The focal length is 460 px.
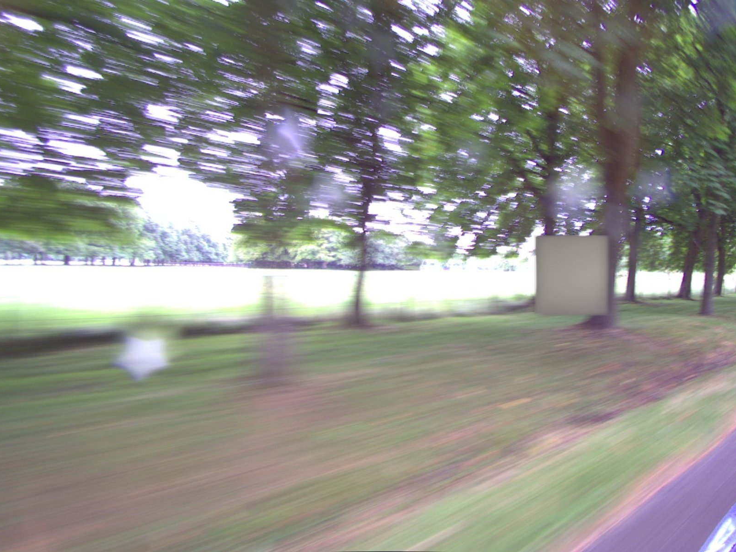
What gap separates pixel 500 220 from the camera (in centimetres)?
2287

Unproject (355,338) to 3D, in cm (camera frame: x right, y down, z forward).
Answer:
(-27, 138, 1055)

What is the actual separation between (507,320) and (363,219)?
6.03 meters

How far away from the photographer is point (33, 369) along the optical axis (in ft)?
24.1

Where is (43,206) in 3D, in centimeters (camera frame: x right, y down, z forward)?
(-703, -145, 1025)

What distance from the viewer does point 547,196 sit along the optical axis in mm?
18909

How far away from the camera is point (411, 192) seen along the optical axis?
49.0ft

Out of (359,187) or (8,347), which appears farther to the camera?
(359,187)

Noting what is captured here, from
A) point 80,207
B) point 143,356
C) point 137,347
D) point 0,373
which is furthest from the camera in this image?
point 80,207

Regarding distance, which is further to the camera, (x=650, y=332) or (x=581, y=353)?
(x=650, y=332)

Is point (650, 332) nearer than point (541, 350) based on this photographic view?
No

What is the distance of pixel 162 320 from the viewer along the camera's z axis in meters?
10.2

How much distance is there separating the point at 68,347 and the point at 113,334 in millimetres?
845

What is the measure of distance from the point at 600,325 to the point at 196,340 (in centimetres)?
988

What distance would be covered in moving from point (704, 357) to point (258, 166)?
38.5 ft

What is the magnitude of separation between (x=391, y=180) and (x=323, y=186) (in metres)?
3.47

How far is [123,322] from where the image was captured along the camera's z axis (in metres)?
9.79

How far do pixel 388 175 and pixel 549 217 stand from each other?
8.15 m

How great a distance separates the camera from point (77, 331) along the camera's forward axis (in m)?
9.24

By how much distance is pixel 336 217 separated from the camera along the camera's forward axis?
47.3 feet

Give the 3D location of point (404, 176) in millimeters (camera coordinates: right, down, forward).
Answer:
(1070, -2780, 13178)

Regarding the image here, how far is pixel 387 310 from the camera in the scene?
14.2 meters

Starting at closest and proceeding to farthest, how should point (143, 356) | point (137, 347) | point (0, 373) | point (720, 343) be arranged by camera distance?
point (0, 373)
point (143, 356)
point (137, 347)
point (720, 343)
